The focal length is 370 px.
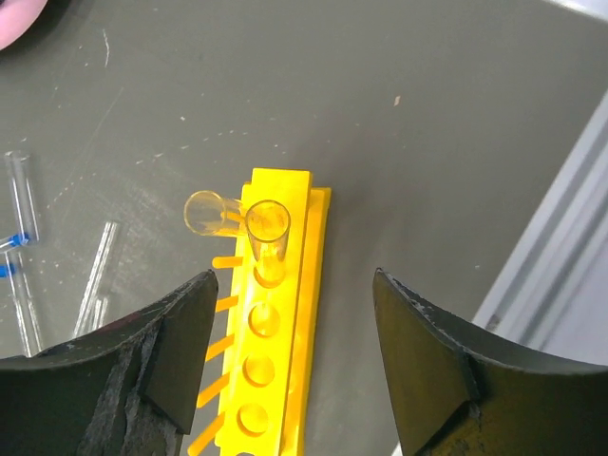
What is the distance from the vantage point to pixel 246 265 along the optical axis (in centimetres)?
24.5

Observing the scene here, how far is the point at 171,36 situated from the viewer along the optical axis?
1.206ft

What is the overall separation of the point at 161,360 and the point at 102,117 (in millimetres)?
366

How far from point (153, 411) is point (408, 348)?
0.067 meters

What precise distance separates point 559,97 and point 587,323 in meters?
0.184

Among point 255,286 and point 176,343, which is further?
point 255,286

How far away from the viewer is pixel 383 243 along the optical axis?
0.316m

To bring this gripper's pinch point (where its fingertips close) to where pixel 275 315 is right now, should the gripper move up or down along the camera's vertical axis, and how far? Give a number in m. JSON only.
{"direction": "down", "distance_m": 0.034}

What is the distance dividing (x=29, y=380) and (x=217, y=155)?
0.319 m

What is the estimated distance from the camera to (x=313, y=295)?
0.301 metres

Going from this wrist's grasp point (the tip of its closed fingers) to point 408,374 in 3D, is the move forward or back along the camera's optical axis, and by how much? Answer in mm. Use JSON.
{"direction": "back", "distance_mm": 47}

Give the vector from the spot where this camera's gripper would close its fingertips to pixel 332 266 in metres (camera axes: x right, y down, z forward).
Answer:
(0.029, 0.010, 0.174)

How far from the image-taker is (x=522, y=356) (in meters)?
0.073

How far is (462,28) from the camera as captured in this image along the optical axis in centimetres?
31.3

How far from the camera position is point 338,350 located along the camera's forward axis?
31.9 cm

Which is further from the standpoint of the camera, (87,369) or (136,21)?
(136,21)

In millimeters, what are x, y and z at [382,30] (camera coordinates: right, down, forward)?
(69, -177, 326)

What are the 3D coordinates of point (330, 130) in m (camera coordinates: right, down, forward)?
(0.023, -0.089, 0.330)

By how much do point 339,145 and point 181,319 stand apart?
0.252m

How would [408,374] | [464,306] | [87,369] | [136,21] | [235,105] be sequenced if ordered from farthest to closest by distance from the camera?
1. [136,21]
2. [235,105]
3. [464,306]
4. [408,374]
5. [87,369]

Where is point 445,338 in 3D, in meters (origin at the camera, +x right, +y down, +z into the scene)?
(0.032, 0.024, 0.084)

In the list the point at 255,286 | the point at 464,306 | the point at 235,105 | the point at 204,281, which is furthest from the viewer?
the point at 235,105

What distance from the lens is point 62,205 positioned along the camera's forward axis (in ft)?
1.253

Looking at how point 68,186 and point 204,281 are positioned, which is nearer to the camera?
point 204,281

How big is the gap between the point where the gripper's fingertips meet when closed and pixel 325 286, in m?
0.178

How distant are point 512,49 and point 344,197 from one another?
0.184 meters

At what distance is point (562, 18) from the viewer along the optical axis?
0.298 m
